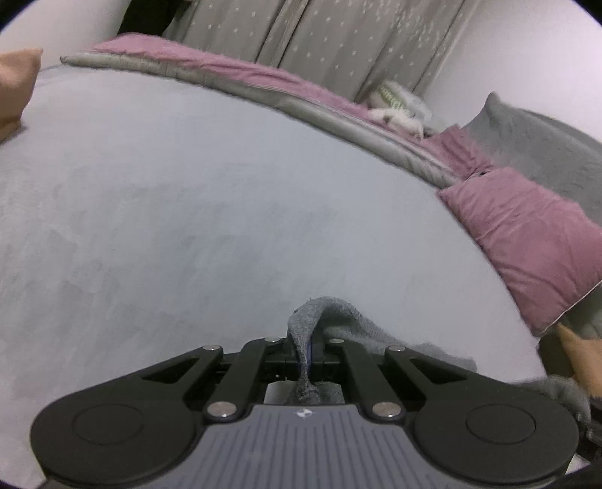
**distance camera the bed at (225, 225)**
13.5 inches

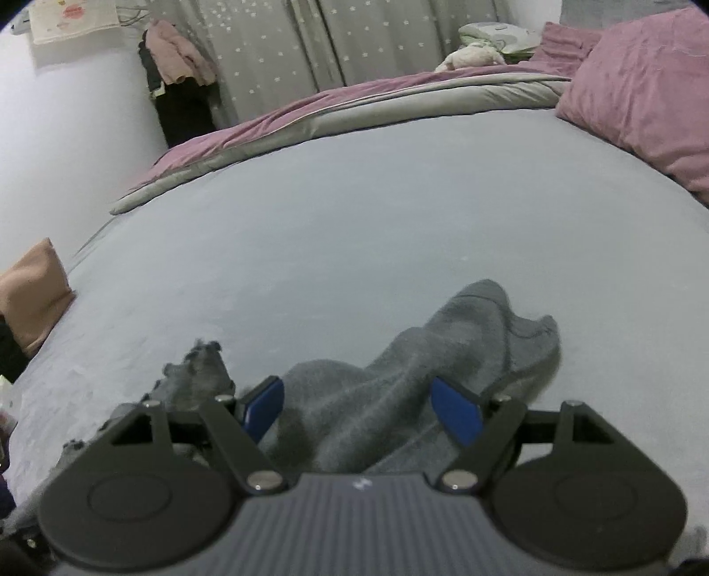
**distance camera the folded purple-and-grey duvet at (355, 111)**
31.2 inches

